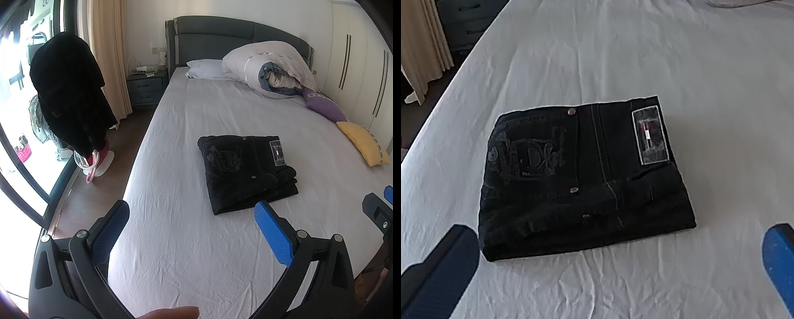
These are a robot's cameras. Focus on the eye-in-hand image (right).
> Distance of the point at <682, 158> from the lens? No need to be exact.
49 centimeters
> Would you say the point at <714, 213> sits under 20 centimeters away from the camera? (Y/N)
N
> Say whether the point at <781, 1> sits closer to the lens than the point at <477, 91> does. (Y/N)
N
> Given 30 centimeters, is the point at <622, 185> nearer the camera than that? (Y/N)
N
